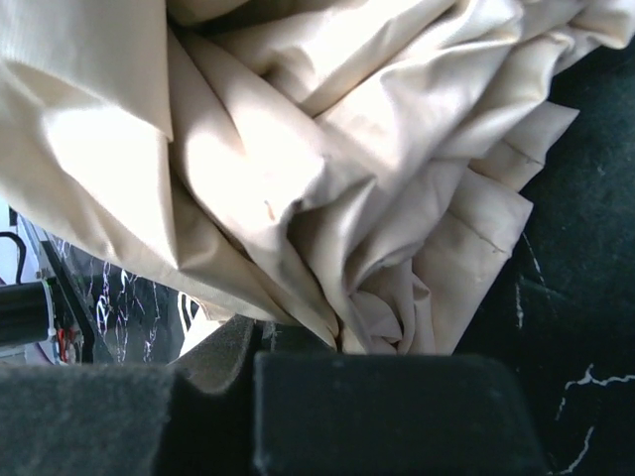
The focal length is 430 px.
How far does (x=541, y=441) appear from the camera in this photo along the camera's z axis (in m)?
0.094

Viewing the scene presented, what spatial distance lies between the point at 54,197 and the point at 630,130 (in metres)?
0.110

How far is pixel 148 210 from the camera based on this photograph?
0.251ft

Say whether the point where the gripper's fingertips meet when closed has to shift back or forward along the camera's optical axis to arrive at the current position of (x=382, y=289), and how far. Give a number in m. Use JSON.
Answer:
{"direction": "back", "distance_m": 0.052}

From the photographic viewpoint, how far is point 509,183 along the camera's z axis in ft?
0.307

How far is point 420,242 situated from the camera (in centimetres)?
9.0

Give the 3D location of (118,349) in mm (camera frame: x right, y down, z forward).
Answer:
(-146, 82, 305)

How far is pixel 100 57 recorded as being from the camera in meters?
0.069

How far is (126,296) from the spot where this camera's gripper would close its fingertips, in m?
0.176

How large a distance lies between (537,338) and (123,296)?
10.43 inches

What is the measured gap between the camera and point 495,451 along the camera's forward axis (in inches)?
1.18

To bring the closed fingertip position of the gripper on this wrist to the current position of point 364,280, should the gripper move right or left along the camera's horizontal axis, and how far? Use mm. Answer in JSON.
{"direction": "right", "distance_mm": 27}

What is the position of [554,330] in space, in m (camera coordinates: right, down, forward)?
(0.049, 0.019, 0.091)

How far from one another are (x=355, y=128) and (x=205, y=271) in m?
0.038

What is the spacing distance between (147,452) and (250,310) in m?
0.063

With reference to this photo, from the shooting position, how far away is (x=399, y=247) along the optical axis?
0.288ft

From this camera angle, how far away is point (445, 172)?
0.089 m

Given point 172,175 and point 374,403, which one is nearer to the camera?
point 374,403

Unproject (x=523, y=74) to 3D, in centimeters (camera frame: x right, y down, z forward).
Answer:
(3.9, -3.1, 8.3)

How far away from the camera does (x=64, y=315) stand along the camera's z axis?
1.342 ft

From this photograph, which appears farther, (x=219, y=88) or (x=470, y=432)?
(x=219, y=88)

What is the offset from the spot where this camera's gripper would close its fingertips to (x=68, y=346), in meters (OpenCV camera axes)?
(-0.229, 0.088, 0.259)

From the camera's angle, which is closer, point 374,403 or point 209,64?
point 374,403

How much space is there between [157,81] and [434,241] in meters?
0.067
